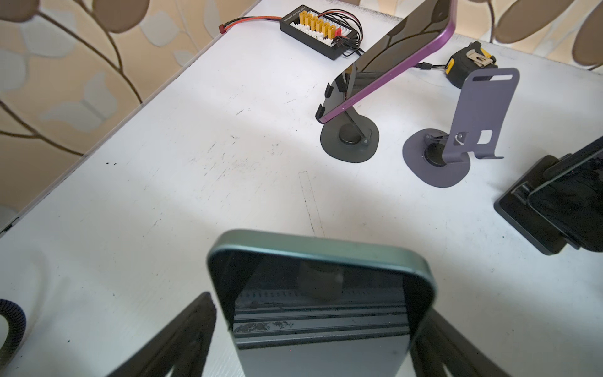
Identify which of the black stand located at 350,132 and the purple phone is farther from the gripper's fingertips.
The black stand
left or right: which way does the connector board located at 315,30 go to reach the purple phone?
Right
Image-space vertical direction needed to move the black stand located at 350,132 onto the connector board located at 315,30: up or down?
Up
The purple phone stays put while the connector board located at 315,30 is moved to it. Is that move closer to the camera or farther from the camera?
Closer
